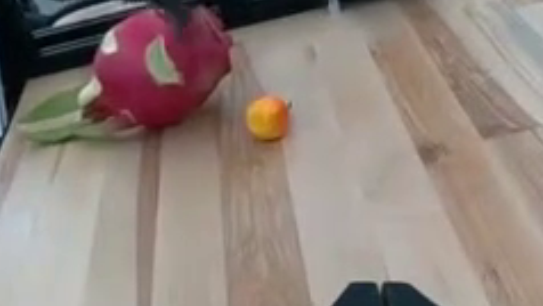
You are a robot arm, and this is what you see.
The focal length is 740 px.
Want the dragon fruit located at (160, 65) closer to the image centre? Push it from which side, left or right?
Left.

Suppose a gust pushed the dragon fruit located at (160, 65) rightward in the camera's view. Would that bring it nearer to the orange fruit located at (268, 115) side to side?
Yes.

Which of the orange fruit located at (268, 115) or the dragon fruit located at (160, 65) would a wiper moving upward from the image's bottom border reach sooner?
The orange fruit.

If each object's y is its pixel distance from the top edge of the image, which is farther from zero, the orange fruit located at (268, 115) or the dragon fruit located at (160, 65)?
The orange fruit.

